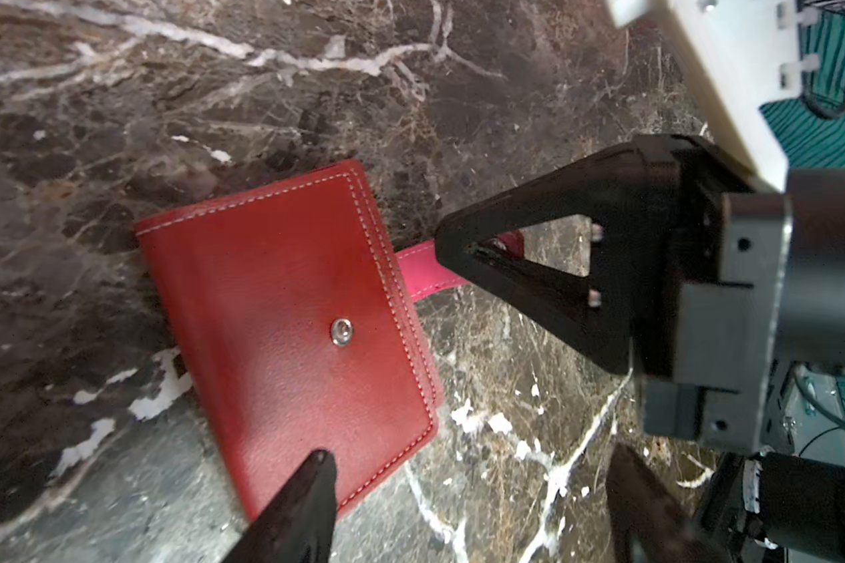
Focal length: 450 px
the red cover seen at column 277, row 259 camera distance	0.149 metres
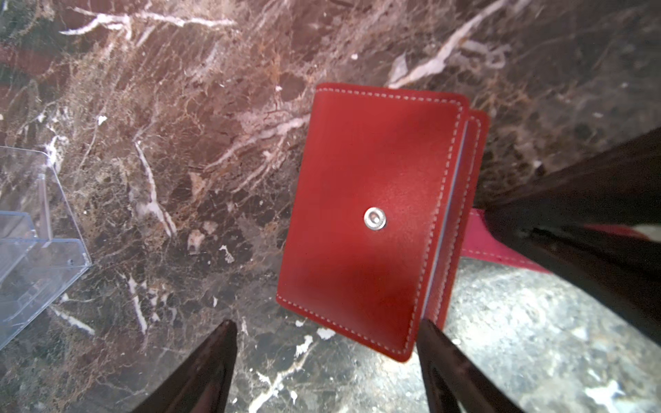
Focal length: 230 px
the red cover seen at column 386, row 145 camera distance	0.098 metres
